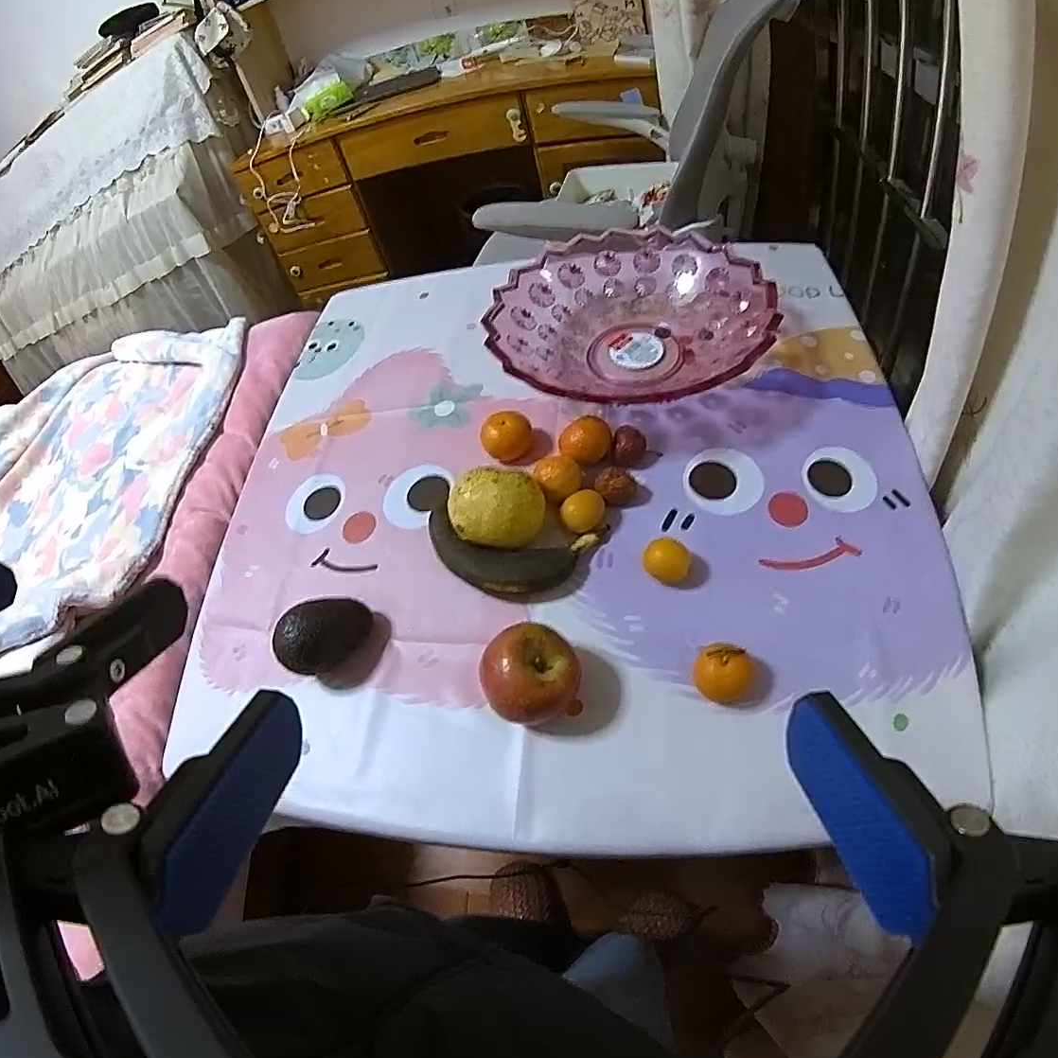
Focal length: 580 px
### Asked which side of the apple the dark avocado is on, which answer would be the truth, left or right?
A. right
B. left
B

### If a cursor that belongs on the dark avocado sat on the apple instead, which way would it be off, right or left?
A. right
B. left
A

